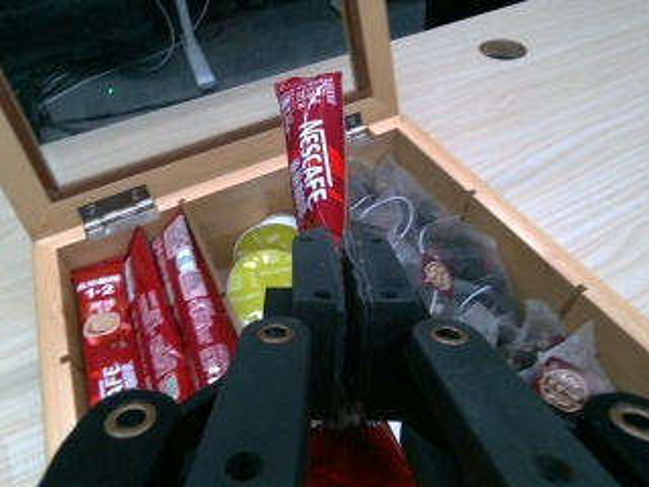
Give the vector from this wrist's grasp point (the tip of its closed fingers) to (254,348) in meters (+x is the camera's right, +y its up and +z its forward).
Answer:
(-0.015, -0.010, -0.045)

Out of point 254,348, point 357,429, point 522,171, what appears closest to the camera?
point 254,348

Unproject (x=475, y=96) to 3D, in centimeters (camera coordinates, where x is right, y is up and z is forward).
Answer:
(14.5, 14.2, 43.1)

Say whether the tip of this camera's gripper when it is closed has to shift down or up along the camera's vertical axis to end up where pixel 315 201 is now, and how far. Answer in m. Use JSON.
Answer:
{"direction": "up", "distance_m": 0.019}

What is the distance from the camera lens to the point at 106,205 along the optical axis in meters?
0.23

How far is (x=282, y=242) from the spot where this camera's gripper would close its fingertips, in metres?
0.14

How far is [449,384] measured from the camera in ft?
0.20

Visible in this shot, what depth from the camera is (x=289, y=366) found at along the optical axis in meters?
0.06

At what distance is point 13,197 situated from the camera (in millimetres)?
211

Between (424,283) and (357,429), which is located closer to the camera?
(357,429)

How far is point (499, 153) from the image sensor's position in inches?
14.68

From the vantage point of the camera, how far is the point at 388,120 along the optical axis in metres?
0.28

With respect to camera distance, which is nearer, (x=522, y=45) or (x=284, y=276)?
(x=284, y=276)

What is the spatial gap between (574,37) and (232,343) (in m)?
0.53

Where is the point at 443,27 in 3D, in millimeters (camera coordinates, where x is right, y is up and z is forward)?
(142, 261, 536)

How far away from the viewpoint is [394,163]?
0.27 metres

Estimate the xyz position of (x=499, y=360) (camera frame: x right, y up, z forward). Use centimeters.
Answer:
(2.6, -1.8, 6.7)

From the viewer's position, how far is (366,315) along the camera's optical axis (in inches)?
3.13

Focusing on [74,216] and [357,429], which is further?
[74,216]

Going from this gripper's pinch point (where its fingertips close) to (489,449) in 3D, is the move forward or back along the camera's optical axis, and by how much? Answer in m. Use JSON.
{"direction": "back", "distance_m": 0.063}

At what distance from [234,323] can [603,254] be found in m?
0.25

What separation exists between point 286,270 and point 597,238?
21.7cm

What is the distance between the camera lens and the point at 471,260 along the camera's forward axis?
0.737 feet

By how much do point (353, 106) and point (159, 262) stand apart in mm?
149

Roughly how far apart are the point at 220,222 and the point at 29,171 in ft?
0.33

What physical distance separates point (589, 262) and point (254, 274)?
217 mm

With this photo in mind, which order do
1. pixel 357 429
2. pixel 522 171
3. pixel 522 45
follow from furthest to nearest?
1. pixel 522 45
2. pixel 522 171
3. pixel 357 429
